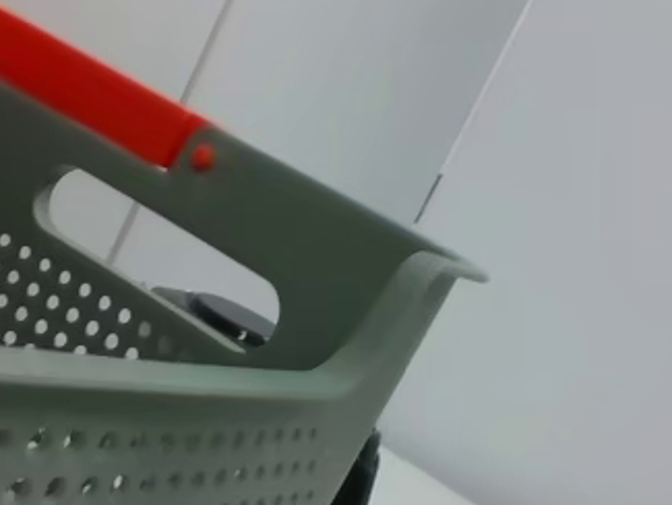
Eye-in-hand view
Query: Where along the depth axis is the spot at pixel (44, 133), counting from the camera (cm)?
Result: Approximately 46 cm
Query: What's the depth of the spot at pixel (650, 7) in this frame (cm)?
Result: Approximately 93 cm
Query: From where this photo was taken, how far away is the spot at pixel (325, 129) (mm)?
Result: Approximately 789 mm
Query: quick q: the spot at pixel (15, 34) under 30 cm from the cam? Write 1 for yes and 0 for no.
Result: 0
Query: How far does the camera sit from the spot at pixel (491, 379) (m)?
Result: Approximately 0.98 m
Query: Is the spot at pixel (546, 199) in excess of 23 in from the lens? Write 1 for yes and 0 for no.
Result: 1
